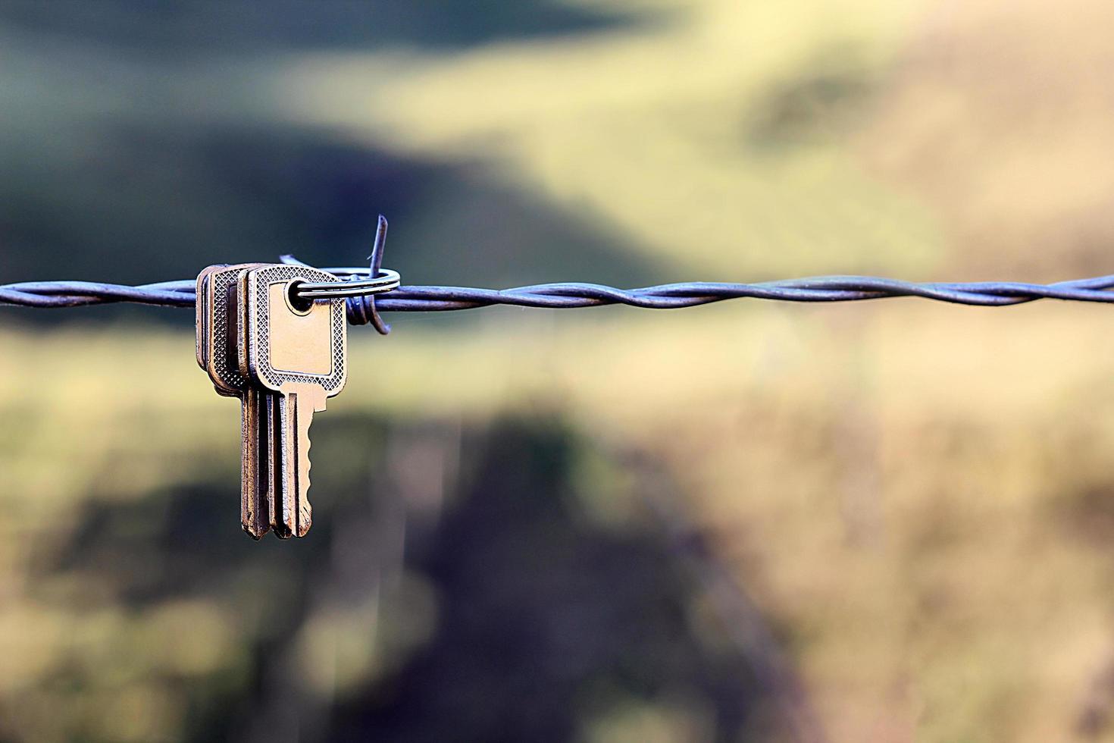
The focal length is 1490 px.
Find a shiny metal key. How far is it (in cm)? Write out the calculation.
Position in the image: (293, 370)
Edges: (289, 265), (300, 534)
Span in pixels = √((300 - 289)² + (534 - 265)²) = 269 px
Actual span ≈ 5.4 cm
Distance = focal length · actual span / span in pixels = 1490 · 5.4 / 269 = 29.9 cm
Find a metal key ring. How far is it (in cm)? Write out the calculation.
Position in the image: (350, 286)
Edges: (295, 293), (401, 280)
Span in pixels = √((401 - 295)² + (293 - 280)²) = 107 px
Actual span ≈ 2.1 cm
Distance = focal length · actual span / span in pixels = 1490 · 2.1 / 107 = 29.2 cm
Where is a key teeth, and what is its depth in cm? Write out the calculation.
Position in the image: (305, 474)
Edges: (303, 536), (305, 413)
Span in pixels = √((305 - 303)² + (536 - 413)²) = 123 px
Actual span ≈ 2.5 cm
Distance = focal length · actual span / span in pixels = 1490 · 2.5 / 123 = 30.3 cm
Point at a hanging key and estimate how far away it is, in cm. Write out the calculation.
Position in the image: (235, 386)
Edges: (211, 268), (264, 533)
Span in pixels = √((264 - 211)² + (533 - 268)²) = 270 px
Actual span ≈ 5.3 cm
Distance = focal length · actual span / span in pixels = 1490 · 5.3 / 270 = 29.2 cm
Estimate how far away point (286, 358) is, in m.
0.292
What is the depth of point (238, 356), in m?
0.287
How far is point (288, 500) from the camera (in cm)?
29.7
